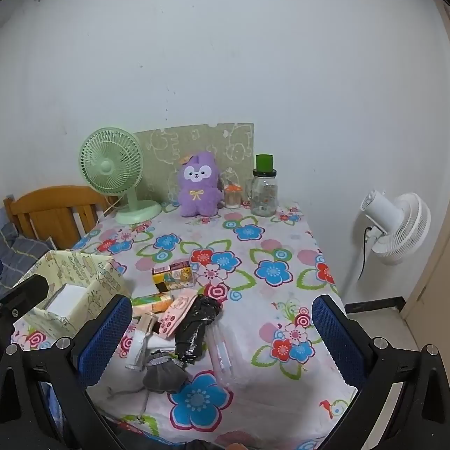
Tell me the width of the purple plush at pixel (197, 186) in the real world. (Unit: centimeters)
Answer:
Approx. 13 centimeters.
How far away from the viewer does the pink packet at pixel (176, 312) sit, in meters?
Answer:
Approx. 0.30 meters.
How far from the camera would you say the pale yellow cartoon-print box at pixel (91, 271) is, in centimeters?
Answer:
Approx. 36 centimeters.
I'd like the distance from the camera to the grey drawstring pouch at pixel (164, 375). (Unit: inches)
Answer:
Approx. 9 inches.
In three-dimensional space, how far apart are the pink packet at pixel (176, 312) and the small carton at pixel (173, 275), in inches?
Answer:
Approx. 4 inches.
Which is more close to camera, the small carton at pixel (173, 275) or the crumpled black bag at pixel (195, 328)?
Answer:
The crumpled black bag.
